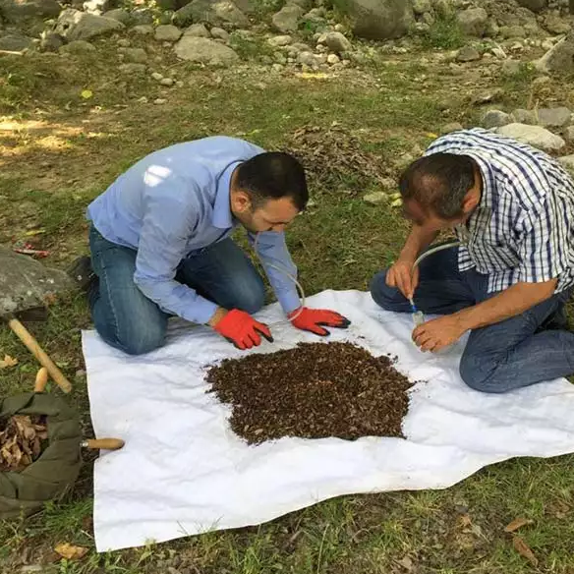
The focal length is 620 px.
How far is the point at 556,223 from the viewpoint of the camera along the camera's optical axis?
8.65ft

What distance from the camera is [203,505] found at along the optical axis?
253cm

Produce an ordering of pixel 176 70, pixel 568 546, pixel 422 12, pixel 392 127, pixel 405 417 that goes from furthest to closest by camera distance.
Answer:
pixel 422 12 → pixel 176 70 → pixel 392 127 → pixel 405 417 → pixel 568 546

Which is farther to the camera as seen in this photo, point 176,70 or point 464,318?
point 176,70

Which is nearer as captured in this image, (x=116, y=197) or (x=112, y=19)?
(x=116, y=197)

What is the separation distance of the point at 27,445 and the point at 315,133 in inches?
152

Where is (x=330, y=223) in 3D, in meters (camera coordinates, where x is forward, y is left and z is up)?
(4.53, -0.32, 0.46)

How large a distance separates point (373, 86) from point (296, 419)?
18.1 feet

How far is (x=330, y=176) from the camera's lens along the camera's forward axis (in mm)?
4957

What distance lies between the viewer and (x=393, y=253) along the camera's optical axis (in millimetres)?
4237

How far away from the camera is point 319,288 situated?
156 inches

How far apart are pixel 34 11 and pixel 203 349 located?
7736mm

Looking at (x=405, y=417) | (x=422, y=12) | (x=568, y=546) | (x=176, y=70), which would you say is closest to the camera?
(x=568, y=546)

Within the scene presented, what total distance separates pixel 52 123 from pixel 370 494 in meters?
5.24

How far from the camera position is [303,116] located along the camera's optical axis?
6.35m

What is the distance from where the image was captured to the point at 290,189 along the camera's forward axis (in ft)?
8.51

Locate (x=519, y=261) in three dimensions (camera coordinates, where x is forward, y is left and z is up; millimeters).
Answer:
(2898, -1081, 117)

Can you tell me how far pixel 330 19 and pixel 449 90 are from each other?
304cm

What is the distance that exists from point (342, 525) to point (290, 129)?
4318mm

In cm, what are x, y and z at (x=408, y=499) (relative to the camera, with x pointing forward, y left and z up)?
(255, -49, -86)

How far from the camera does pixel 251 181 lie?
266 cm

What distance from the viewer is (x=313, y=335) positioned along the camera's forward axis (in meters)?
3.48

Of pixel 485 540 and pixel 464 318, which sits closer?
pixel 485 540
